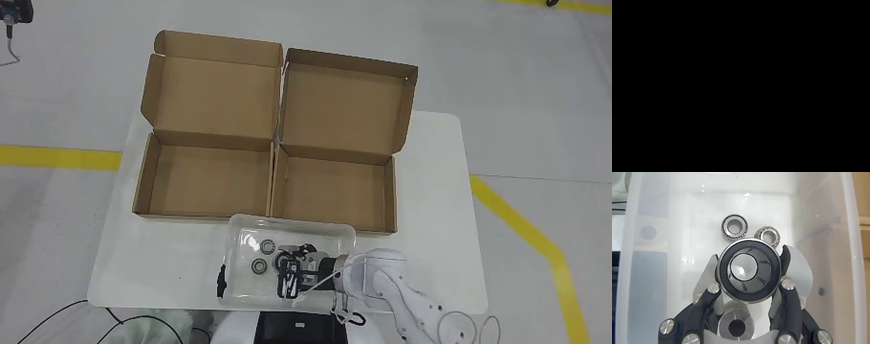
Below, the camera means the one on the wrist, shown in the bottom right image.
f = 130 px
Estimate the dark bore near x=737, y=326's real width, not how big it looks in the image. A rough figure will do. Spell it out. two centimetres
So how far away from us is the dark bore near x=737, y=326 in this picture? A rough figure will do. Spell it out. fourteen centimetres
